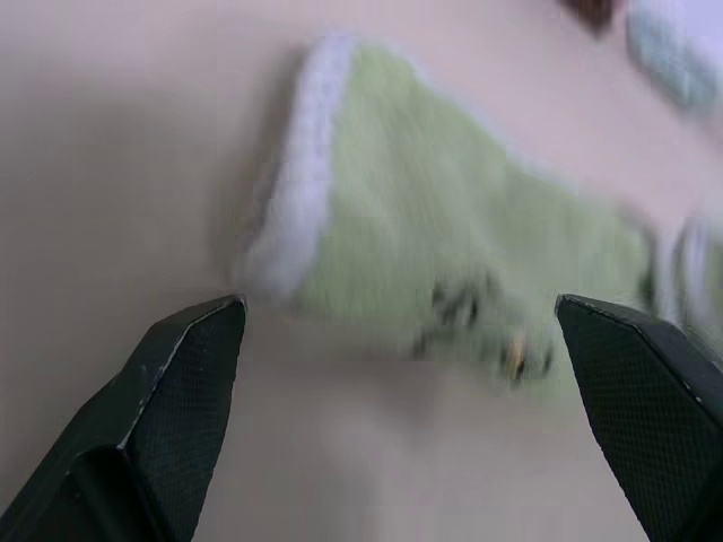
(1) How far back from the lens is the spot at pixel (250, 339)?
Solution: The spot at pixel (250, 339) is at a depth of 0.098 meters.
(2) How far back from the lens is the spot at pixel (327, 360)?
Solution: The spot at pixel (327, 360) is at a depth of 0.107 meters.
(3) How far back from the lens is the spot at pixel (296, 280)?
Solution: The spot at pixel (296, 280) is at a depth of 0.103 meters.
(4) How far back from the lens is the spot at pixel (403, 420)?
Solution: The spot at pixel (403, 420) is at a depth of 0.116 meters.
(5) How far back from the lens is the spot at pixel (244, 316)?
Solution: The spot at pixel (244, 316) is at a depth of 0.097 meters.
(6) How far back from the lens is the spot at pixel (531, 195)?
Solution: The spot at pixel (531, 195) is at a depth of 0.181 meters.
